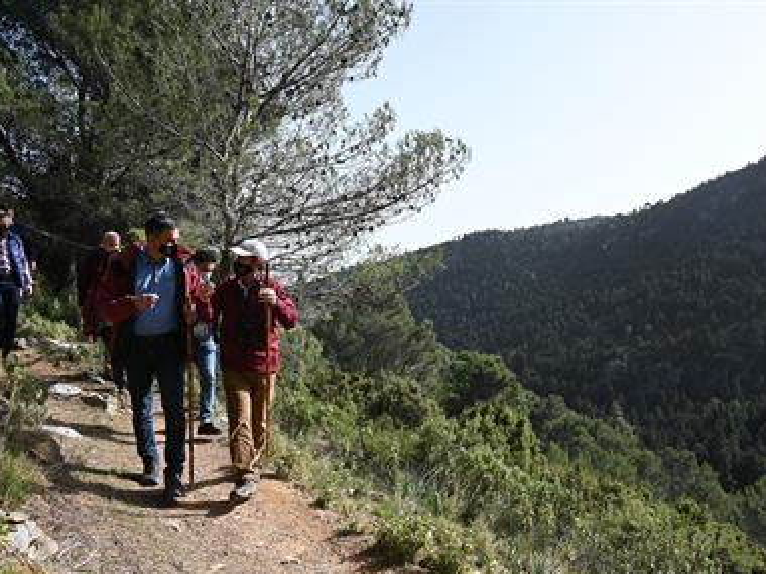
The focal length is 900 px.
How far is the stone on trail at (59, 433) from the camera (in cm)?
693.0
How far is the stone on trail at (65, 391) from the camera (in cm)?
856.2
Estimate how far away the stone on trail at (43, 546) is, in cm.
443.8
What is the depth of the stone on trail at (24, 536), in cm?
428.1
